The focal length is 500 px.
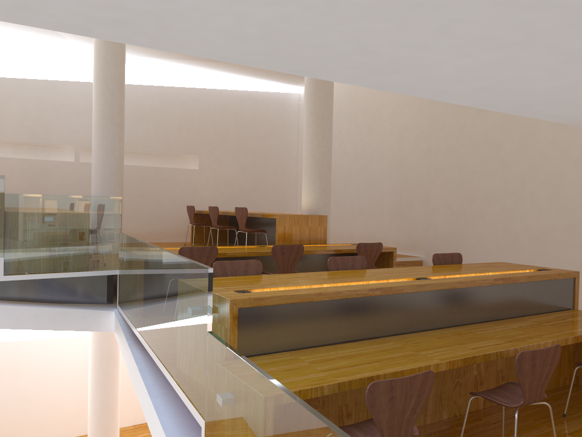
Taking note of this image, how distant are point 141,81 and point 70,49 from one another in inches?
49.6

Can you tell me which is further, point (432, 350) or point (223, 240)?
point (223, 240)

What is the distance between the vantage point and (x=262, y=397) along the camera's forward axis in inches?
74.5

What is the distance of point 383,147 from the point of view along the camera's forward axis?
27.6 feet

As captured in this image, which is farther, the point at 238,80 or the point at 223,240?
the point at 238,80

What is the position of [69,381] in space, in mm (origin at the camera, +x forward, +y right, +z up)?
(8560, -3760, -2766)

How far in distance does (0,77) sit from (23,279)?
460cm

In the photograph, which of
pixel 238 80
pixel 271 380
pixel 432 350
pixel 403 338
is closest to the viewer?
pixel 271 380

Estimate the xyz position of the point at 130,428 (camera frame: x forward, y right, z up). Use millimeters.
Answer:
(8994, -2865, -3747)

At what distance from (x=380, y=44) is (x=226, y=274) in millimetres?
3165

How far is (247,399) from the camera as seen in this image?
2.03m

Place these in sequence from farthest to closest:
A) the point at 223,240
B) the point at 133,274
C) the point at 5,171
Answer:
1. the point at 223,240
2. the point at 5,171
3. the point at 133,274

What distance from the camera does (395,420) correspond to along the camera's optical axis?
7.04ft

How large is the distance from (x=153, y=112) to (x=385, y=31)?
9.25 metres

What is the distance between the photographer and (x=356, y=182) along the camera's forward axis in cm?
904

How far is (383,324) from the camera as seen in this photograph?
3.14 metres

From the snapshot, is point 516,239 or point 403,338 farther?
point 516,239

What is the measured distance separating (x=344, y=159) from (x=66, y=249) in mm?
5583

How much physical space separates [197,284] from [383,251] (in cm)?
391

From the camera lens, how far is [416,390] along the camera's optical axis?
2176 millimetres

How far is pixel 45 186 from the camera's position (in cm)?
828

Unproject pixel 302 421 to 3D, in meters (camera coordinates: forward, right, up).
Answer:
(1.61, 0.04, -0.65)

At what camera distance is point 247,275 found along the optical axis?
11.9ft
